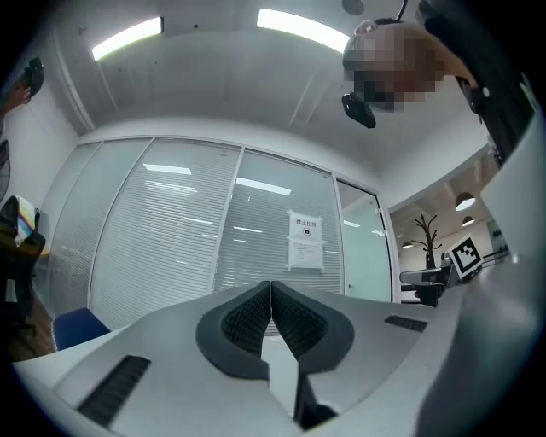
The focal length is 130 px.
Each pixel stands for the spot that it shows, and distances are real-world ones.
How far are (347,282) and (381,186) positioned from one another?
1775mm

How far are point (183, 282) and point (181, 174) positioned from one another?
2.846ft

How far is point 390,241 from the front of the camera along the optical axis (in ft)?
4.520

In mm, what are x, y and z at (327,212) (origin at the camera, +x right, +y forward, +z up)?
(557, 1219, 74)

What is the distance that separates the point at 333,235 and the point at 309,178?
2.095ft

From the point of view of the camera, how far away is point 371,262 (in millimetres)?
1259

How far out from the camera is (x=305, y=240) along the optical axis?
1034 millimetres

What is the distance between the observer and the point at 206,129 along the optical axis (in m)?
1.205

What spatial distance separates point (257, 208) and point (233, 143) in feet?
2.512

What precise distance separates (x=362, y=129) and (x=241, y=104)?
2.119 metres

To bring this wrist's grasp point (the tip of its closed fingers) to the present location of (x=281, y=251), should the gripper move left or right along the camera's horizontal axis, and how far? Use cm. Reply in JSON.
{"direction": "right", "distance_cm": 6.7}

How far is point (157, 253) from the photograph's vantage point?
705mm

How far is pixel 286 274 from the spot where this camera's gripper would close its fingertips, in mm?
875

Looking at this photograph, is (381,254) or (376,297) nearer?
(376,297)

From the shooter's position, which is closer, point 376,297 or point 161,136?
point 161,136

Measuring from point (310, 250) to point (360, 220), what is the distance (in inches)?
36.02

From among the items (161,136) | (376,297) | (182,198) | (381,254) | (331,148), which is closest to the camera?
(182,198)

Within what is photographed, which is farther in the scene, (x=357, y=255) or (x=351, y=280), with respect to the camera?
(x=357, y=255)

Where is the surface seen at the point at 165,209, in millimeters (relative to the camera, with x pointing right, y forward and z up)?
(-804, 824, 77)

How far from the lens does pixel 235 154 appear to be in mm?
1179

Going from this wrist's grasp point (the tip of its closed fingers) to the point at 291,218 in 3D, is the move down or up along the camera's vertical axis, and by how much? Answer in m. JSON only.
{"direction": "up", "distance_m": 0.058}

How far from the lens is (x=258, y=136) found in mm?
1361

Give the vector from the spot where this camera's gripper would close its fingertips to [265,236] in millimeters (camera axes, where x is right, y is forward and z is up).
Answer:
(-49, 855, -78)

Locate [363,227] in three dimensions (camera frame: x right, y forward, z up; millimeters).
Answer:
(1147, 1392, -98)

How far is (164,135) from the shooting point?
1.037 m

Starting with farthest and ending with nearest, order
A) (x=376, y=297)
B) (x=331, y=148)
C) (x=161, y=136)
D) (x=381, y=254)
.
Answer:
1. (x=331, y=148)
2. (x=381, y=254)
3. (x=376, y=297)
4. (x=161, y=136)

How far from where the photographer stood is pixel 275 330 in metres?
0.726
